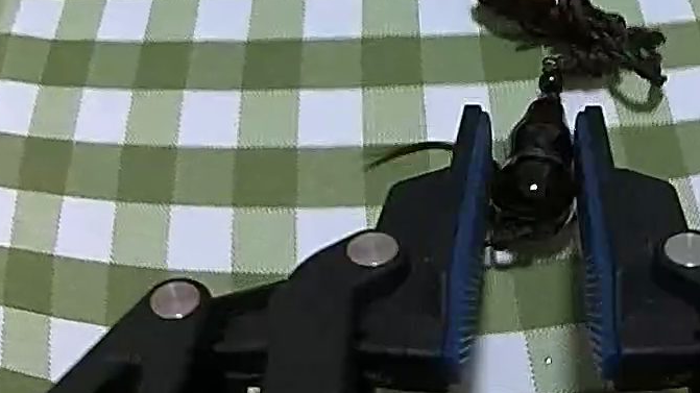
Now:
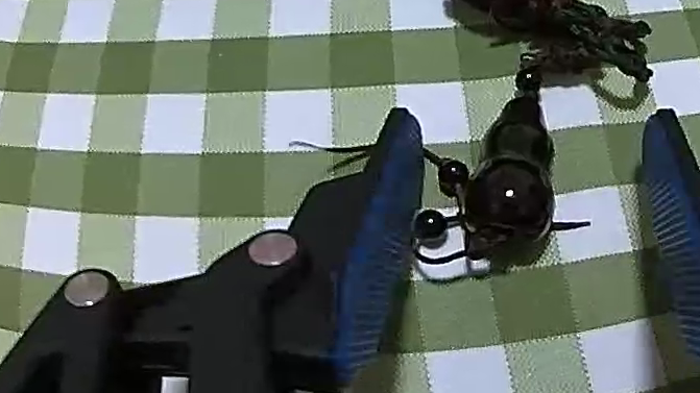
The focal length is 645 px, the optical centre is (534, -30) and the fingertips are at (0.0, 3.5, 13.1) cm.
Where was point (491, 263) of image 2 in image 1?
[515, 254]
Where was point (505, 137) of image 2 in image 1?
[530, 135]
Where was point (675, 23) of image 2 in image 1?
[688, 32]
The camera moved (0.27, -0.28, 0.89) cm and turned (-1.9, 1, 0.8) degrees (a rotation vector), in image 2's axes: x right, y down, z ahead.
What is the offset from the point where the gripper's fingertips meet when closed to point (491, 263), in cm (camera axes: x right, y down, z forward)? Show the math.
In image 1: (515, 254)
Lens distortion: large, but it mostly cancels out here
Corrected for the turn = (515, 254) rotated by (1.9, -1, -0.8) degrees = (508, 229)
Disparity in y = 229 - 263 = -34 px
Pixels from centre = 229 - (-30) = 259 px
Depth = (focal length * move down - pixels from centre * move ahead) / disparity = (645 * (-0.28) - 259 * 0.89) / (-34) = (-180.6 - 230.51) / (-34) = -411.11 / (-34) = 12.1 cm
Right of the camera ~ -0.9 cm
Down from the camera ~ 6.0 cm
From the fingertips = (right, down, depth) - fingertips = (-0.9, 6.0, 12.1) - (0.0, 3.5, 13.1) = (-0.9, 2.5, -1.0) cm
Between the fingers? no
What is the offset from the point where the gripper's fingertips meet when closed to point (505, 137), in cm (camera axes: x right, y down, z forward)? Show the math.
In image 1: (530, 135)
Lens distortion: small
Corrected for the turn = (530, 135) rotated by (1.9, -1, -0.8) degrees = (521, 113)
Disparity in y = 113 - 137 = -24 px
Pixels from centre = 113 - (-30) = 143 px
Depth = (focal length * move down - pixels from centre * move ahead) / disparity = (645 * (-0.28) - 143 * 0.89) / (-24) = (-180.6 - 127.27) / (-24) = -307.87 / (-24) = 12.8 cm
Right of the camera = (x - centre x) * depth / focal length = (505 - 534) * 12.8 / 645 = -0.6 cm
Down from the camera = (y - centre y) * depth / focal length = (137 - (-30)) * 12.8 / 645 = 3.3 cm
From the fingertips = (right, down, depth) - fingertips = (-0.6, 3.3, 12.8) - (0.0, 3.5, 13.1) = (-0.6, -0.2, -0.3) cm
Between the fingers? yes
